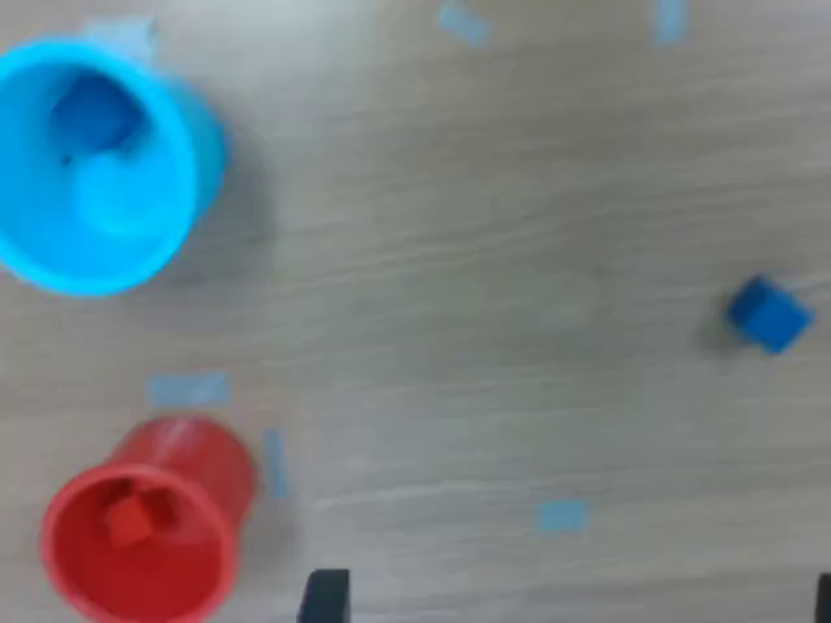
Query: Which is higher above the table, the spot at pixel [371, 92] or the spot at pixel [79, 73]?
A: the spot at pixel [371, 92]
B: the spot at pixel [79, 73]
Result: B
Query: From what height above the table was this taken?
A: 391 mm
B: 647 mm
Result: A
